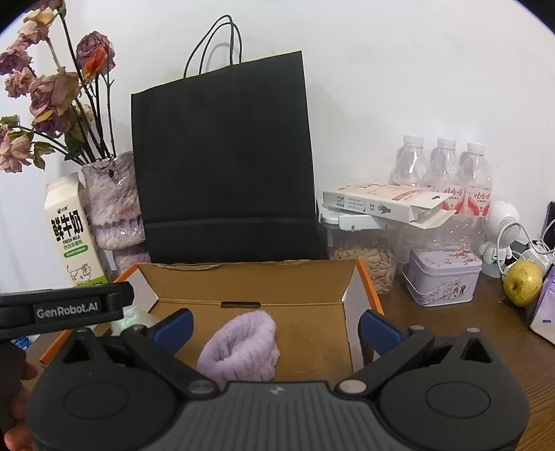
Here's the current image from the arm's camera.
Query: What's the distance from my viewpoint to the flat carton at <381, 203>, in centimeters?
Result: 27.6
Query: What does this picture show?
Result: Black gripper parts fill the foreground before an open box holding a crumpled pale item, with a large black bag, dried flowers, a carton, containers and clear bottles behind it.
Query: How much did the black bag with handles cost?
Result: The photo can't tell us its price.
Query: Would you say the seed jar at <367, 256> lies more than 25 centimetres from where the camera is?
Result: yes
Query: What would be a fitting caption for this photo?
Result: A gripper reaches toward an open cardboard box on a cluttered table against a plain wall.
